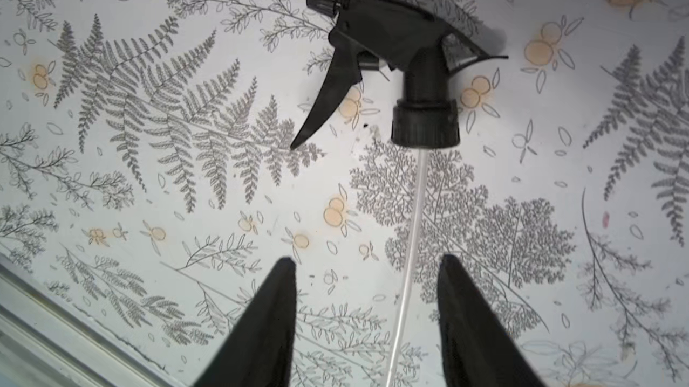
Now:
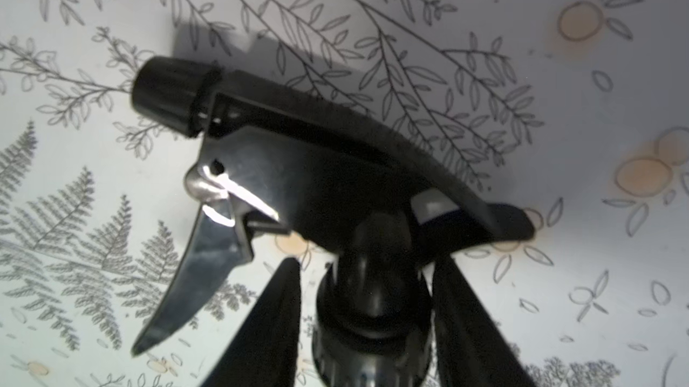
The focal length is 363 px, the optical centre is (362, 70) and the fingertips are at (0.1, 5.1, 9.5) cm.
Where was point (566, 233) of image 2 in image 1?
[504, 93]
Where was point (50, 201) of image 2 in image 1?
[210, 83]
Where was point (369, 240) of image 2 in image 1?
[420, 61]
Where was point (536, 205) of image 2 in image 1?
[485, 73]
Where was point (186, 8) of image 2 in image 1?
out of view
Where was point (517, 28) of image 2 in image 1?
out of view
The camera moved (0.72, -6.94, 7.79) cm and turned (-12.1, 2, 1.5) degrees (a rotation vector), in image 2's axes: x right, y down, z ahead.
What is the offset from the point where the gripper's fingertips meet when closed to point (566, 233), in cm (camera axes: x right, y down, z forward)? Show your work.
Same point in image 1: (504, 93)
Lens distortion: small
Corrected for the turn = (504, 93) rotated by (12.1, -2, -1.5) degrees = (490, 13)
Shift in y = 13 − 233 = -220 px
Pixels from centre = 13 − 70 = -57 px
Depth = (focal length × move down − pixels from centre × move ahead) / shift = (363 × (-6.94) − (-57) × 7.79) / (-220) = (-2519.22 − (-444.03)) / (-220) = -2075.19 / (-220) = 9.4 cm
Right of the camera ≈ 5.3 cm
Down from the camera ≈ 4.0 cm
From the fingertips = (right, down, depth) − fingertips = (5.3, 4.0, 9.4) − (0.1, 5.1, 9.5) = (5.2, -1.1, -0.1) cm
If I closed now, would that point be between the fingertips? no
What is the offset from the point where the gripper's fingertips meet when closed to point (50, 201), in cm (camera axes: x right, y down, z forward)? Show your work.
Same point in image 1: (210, 83)
Lens distortion: small
Corrected for the turn = (210, 83) rotated by (12.1, -2, -1.5) degrees = (192, 10)
Shift in y = 10 − 201 = -191 px
Pixels from centre = 10 − 70 = -60 px
Depth = (focal length × move down − pixels from centre × move ahead) / shift = (363 × (-6.94) − (-60) × 7.79) / (-191) = (-2519.22 − (-467.4)) / (-191) = -2051.82 / (-191) = 10.7 cm
Right of the camera ≈ -9.2 cm
Down from the camera ≈ 3.6 cm
From the fingertips = (right, down, depth) − fingertips = (-9.2, 3.6, 10.7) − (0.1, 5.1, 9.5) = (-9.3, -1.5, 1.2) cm
If I closed now, would that point be between the fingertips? no
